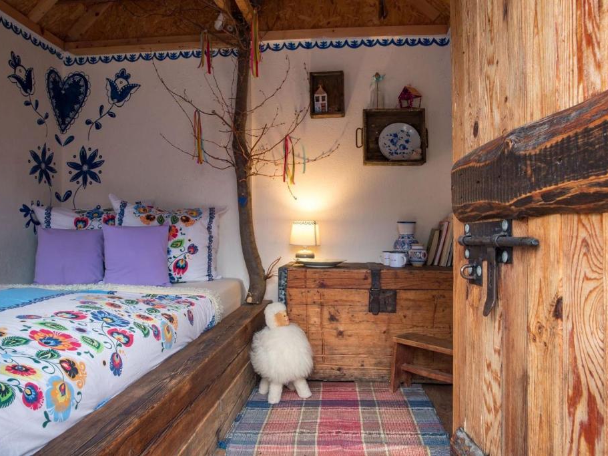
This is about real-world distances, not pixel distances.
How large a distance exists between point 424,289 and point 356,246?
2.17 feet

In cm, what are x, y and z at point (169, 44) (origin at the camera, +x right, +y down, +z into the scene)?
(-102, -138, 320)

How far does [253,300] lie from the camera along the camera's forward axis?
117 inches

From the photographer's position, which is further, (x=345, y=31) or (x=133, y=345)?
(x=345, y=31)

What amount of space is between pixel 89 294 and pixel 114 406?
92 centimetres

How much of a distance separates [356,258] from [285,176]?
802 millimetres

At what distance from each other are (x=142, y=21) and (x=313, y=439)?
3.15m

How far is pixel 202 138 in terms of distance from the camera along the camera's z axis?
321 centimetres

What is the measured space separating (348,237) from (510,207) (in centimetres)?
234

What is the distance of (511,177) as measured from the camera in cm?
82

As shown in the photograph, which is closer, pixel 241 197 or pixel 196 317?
pixel 196 317

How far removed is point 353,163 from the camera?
3142mm

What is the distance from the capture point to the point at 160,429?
1.38 m

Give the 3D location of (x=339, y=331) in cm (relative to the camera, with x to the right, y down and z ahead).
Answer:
(23, 66, 273)

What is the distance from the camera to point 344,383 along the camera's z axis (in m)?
2.73

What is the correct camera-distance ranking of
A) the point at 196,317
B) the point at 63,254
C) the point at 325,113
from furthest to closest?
the point at 325,113 → the point at 63,254 → the point at 196,317

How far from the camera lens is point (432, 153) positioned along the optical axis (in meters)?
3.09

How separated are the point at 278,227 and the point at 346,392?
4.11 feet

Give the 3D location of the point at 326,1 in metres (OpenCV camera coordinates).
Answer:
(0.16, -1.65, 3.10)

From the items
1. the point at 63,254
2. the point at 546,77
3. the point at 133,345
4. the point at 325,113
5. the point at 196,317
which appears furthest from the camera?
the point at 325,113

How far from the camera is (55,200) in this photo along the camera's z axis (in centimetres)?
325

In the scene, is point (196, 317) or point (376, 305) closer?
point (196, 317)

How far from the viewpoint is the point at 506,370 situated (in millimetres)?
910
